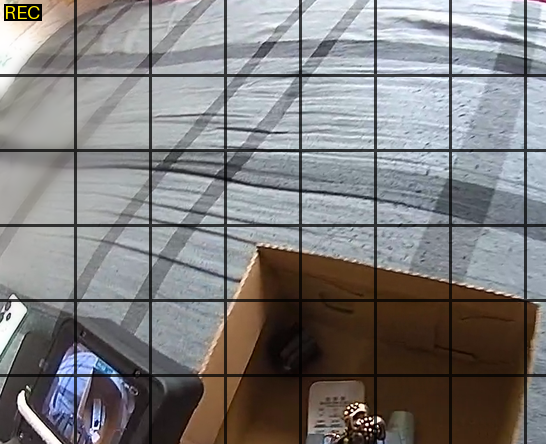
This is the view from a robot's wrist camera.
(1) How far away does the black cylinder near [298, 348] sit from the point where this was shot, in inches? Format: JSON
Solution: {"estimate_in": 14.2}
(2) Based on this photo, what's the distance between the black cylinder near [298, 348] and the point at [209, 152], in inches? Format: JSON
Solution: {"estimate_in": 14.2}
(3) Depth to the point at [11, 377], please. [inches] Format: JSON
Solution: {"estimate_in": 19.2}
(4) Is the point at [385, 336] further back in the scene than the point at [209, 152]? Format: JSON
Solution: {"estimate": false}
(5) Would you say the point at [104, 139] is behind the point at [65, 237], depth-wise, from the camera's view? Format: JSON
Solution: {"estimate": true}
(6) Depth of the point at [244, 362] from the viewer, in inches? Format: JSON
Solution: {"estimate_in": 12.4}
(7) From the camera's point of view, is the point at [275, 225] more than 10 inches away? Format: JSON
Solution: {"estimate": true}
